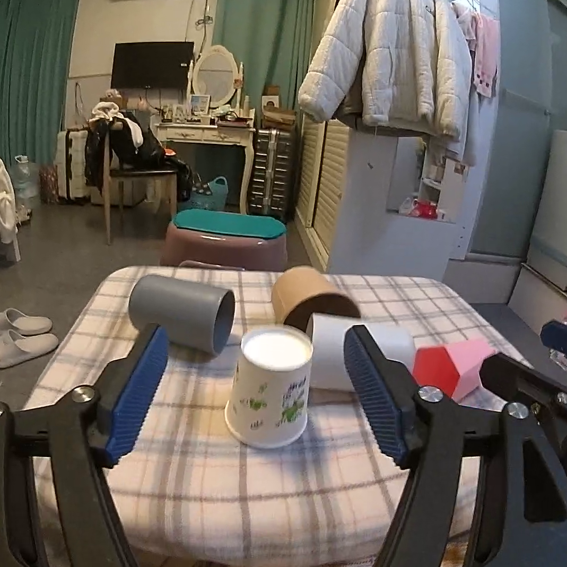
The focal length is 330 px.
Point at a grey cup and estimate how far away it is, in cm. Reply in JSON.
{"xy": [182, 318], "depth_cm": 31.1}
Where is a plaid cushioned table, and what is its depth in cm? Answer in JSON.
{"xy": [214, 482], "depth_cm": 19.2}
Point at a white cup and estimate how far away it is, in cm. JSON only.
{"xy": [332, 356], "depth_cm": 26.7}
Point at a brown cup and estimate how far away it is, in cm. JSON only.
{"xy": [313, 299], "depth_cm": 32.9}
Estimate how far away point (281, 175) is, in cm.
241.6
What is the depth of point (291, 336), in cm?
24.8
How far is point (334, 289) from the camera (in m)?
0.320
